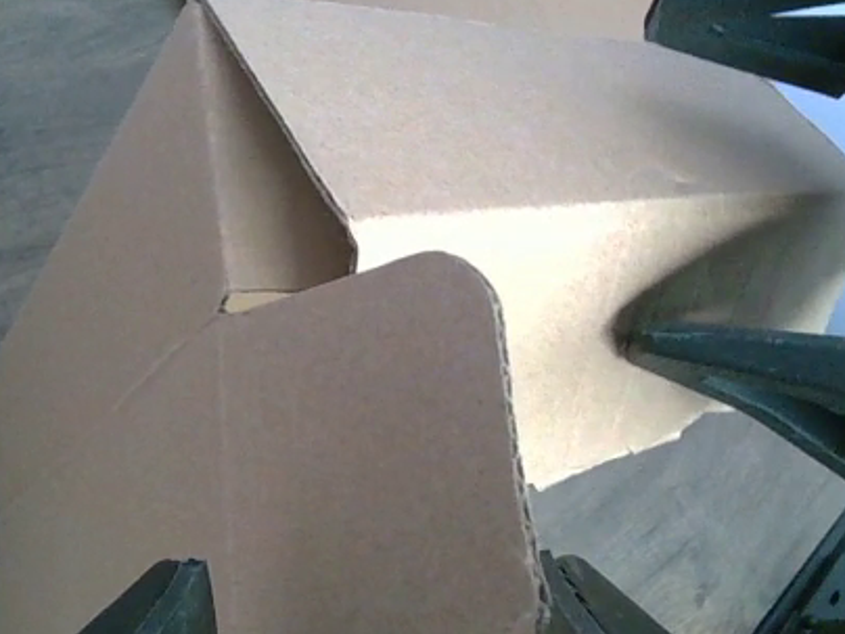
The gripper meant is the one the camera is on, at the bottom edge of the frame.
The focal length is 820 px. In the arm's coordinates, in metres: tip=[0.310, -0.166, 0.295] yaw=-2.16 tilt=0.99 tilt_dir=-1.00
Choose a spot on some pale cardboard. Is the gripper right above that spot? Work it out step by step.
Pale cardboard: at (312, 440)
Spot straight below the gripper: (371, 605)
Gap right in the image ≈ -0.004 m
Gap up in the image ≈ 0.022 m
Image right, in the arm's axes = (cos(yaw), sin(yaw)) = (cos(-2.16), sin(-2.16)) = (-0.556, -0.831)
Image up, in the arm's axes = (-sin(yaw), cos(yaw)) = (0.831, -0.556)
Move = gap right · image right + gap up · image up = -0.004 · (-0.556, -0.831) + 0.022 · (0.831, -0.556) = (0.021, -0.009) m
New position = tip + move = (0.310, -0.166) + (0.021, -0.009) = (0.331, -0.175) m
Distance to move = √(0.021² + (-0.009)²) = 0.023 m
Lined up (within 0.02 m)? 0.023 ≥ 0.02, so no
